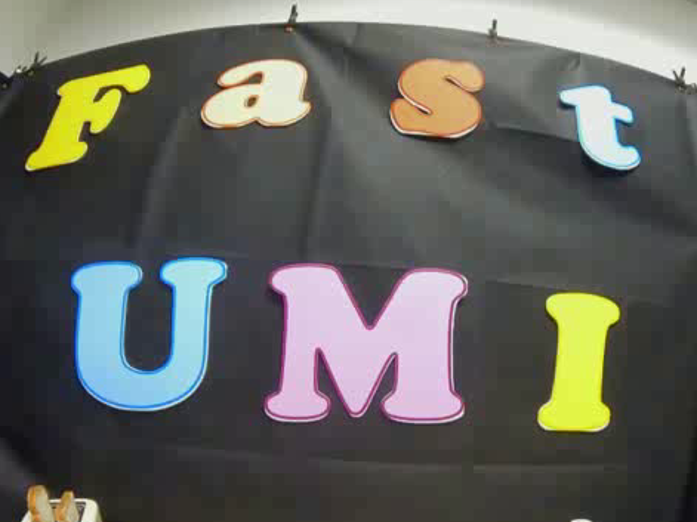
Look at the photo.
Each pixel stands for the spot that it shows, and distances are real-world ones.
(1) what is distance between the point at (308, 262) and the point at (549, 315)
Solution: 450 millimetres
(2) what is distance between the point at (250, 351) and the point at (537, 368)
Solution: 509 millimetres
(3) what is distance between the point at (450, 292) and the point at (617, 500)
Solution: 576 millimetres
